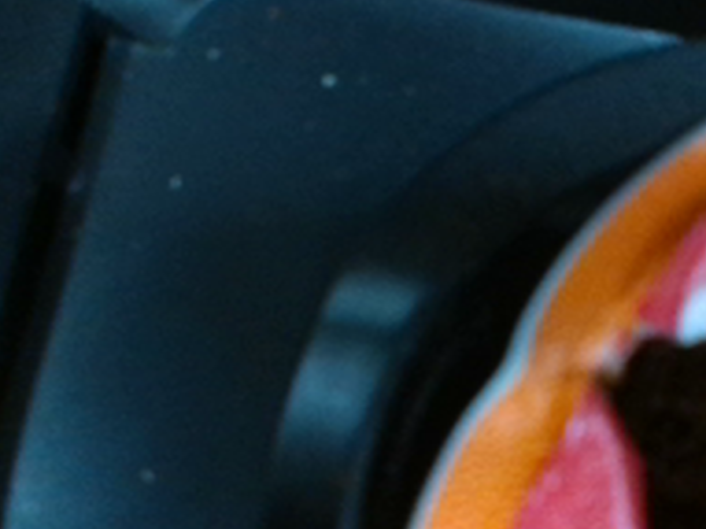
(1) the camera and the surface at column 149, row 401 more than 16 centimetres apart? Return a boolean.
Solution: False
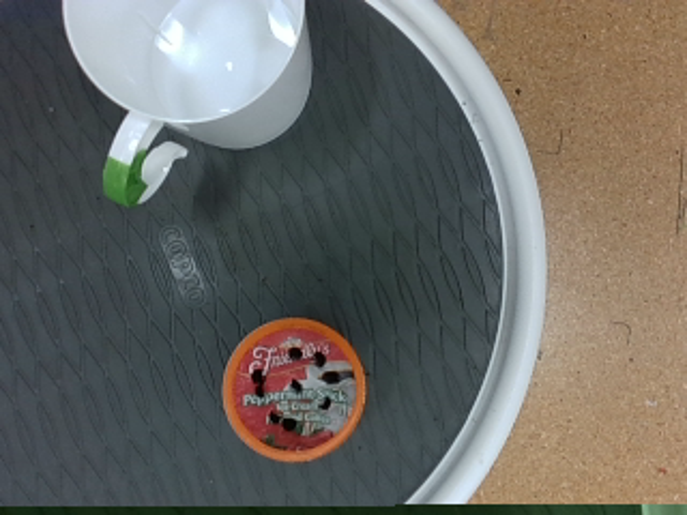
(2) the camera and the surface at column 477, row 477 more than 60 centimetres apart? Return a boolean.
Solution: False
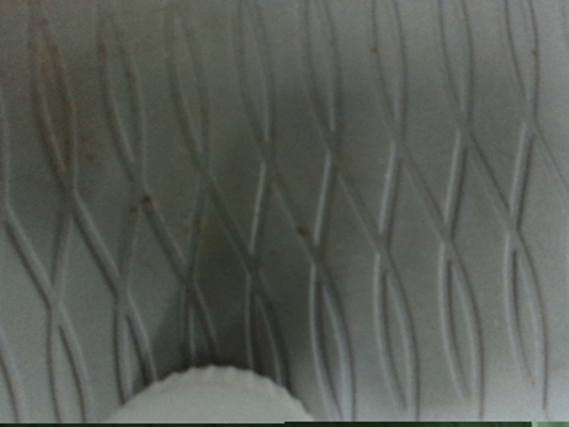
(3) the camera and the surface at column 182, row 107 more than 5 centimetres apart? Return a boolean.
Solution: True
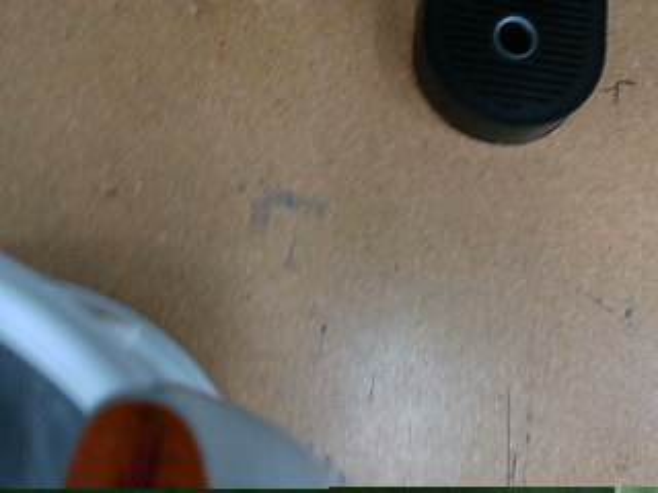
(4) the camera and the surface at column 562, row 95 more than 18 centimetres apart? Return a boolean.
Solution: True
